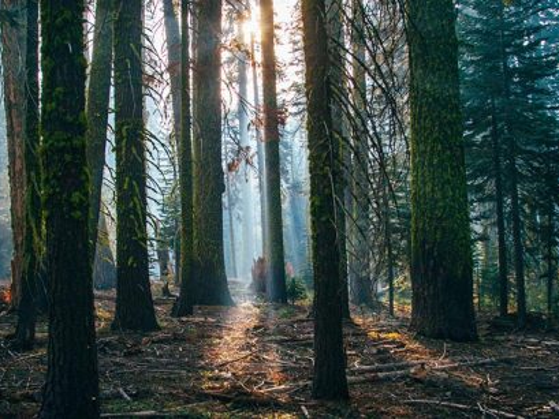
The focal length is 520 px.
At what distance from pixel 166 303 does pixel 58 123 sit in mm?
11175

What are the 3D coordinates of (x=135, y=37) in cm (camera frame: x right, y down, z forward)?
(-256, -306, 911)

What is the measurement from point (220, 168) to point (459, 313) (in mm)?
7102

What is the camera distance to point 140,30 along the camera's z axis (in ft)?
28.3

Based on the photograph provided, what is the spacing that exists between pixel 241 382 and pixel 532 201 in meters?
11.9

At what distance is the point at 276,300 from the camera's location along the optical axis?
16535 mm

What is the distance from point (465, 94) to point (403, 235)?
468cm

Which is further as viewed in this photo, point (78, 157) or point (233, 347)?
point (233, 347)

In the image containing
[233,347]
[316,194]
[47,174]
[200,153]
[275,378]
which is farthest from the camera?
[200,153]

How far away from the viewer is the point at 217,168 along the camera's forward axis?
13.7 m

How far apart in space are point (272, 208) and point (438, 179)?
5.93 metres

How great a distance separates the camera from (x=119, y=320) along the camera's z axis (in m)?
9.46

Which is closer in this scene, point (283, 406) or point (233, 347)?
point (283, 406)

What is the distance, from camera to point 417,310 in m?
9.78

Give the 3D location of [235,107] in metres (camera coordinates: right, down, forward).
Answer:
(-3.25, -7.52, 38.03)

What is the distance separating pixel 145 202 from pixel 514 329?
9.15m

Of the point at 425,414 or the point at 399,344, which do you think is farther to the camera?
the point at 399,344

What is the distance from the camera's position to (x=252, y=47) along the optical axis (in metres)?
9.25

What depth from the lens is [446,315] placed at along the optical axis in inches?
368

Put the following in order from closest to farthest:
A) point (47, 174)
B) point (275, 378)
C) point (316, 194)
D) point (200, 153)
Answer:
point (47, 174), point (316, 194), point (275, 378), point (200, 153)

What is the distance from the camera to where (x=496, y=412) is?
17.2 feet

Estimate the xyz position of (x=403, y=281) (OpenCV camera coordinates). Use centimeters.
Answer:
(450, 264, 1923)

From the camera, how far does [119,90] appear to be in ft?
30.0
